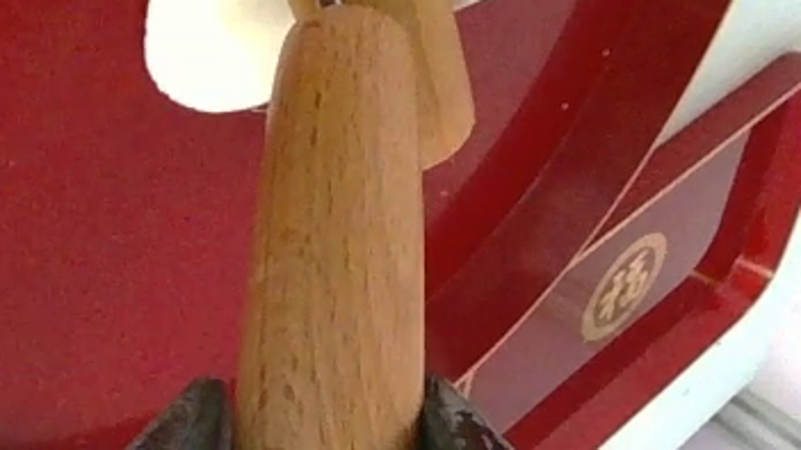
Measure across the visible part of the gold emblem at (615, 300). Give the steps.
Actual span ~ 5.6 cm
Edge pixels: (590, 342), (657, 233)
Span in the image = sqrt((657 - 590)**2 + (342 - 233)**2) = 128 px
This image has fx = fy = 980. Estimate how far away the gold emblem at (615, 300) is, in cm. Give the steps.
Distance from the camera = focal length * actual span / span in the image = 980 * 5.6 / 128 = 42.9 cm
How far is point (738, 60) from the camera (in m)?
0.386
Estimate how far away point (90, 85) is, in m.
0.188
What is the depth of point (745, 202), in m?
0.486
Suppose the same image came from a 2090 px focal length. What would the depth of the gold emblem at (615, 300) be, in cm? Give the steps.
Distance from the camera = focal length * actual span / span in the image = 2090 * 5.6 / 128 = 91.4 cm
